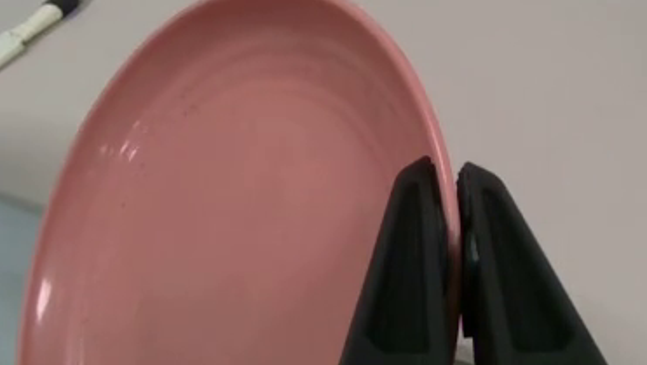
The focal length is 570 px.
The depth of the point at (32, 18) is 531 millimeters.
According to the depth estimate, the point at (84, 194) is 202 millimeters from the camera.
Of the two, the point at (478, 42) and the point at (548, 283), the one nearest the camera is the point at (548, 283).
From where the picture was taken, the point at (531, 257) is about 90 millimeters away.
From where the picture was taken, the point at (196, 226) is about 181 millimeters away.
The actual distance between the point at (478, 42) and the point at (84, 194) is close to 326 millimeters.
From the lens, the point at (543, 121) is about 365 millimeters away.
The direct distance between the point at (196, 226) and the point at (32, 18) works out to 435 millimeters.
